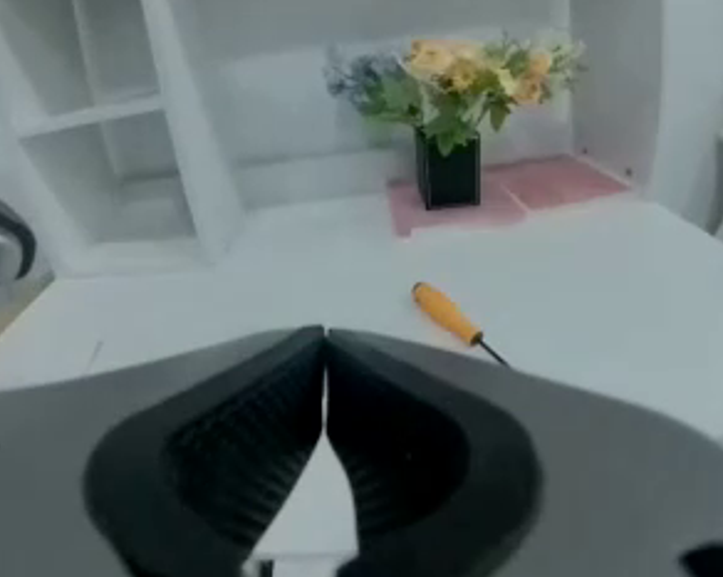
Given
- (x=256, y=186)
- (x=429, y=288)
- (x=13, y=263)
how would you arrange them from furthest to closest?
(x=256, y=186) → (x=429, y=288) → (x=13, y=263)

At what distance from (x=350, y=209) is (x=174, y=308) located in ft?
1.13

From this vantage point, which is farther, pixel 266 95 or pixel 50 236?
pixel 266 95

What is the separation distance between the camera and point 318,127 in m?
0.66

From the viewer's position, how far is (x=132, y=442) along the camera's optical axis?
0.199 ft

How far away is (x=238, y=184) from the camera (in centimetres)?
67.5

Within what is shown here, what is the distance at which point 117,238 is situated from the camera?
2.044ft

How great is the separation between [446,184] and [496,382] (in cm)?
51.9

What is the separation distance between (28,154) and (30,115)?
0.07 m

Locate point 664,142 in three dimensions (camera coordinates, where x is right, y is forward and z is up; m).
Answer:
(0.498, 0.488, 0.195)

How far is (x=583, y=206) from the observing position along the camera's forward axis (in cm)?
55.8

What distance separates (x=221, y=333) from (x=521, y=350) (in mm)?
324

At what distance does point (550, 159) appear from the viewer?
2.285ft

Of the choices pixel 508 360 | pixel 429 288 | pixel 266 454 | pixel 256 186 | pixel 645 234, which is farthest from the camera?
pixel 256 186

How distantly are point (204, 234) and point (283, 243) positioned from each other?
5.10 inches

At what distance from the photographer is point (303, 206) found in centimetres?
70.0

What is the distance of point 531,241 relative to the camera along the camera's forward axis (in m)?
0.51

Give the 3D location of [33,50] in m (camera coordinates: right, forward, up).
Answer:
(-0.532, 0.386, 0.333)

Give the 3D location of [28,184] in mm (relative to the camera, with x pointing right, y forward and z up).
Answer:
(-519, 447, 121)

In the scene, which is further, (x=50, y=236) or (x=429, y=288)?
(x=50, y=236)

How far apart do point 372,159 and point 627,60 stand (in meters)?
0.49

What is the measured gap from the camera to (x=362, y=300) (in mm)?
467

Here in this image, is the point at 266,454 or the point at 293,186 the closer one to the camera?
the point at 266,454
